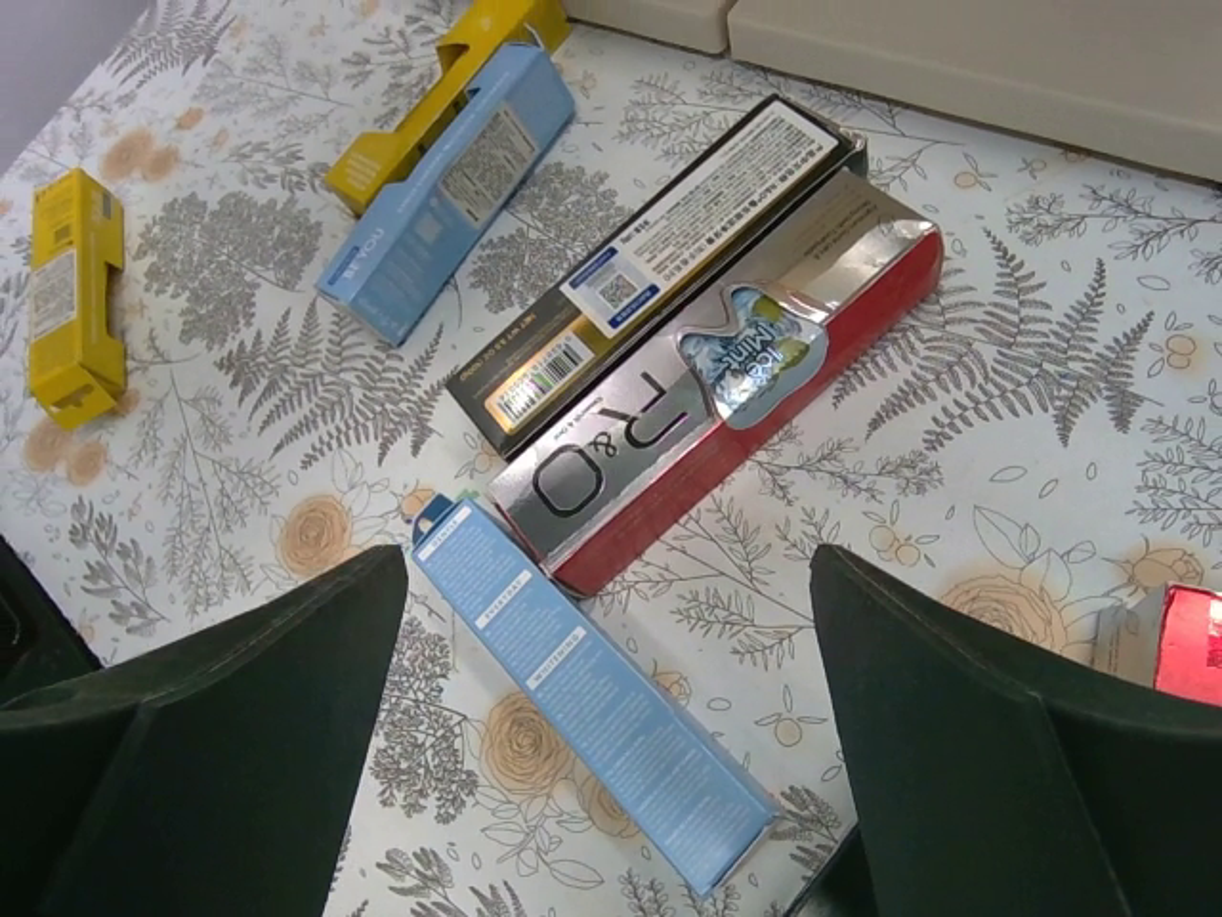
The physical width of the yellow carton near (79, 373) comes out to 1.7 inches.
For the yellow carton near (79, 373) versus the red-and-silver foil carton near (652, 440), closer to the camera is the red-and-silver foil carton.
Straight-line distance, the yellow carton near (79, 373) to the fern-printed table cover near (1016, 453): 18.1 inches.
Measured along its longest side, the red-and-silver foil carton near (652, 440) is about 7.2 inches.
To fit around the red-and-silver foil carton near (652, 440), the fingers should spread 2.3 inches.
